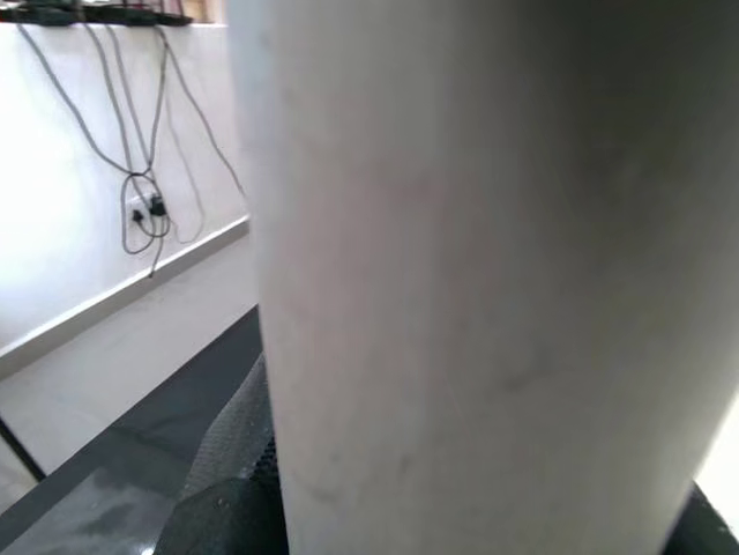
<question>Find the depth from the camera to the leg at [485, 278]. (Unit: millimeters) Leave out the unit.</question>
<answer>46</answer>
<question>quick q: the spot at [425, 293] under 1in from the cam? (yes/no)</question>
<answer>no</answer>
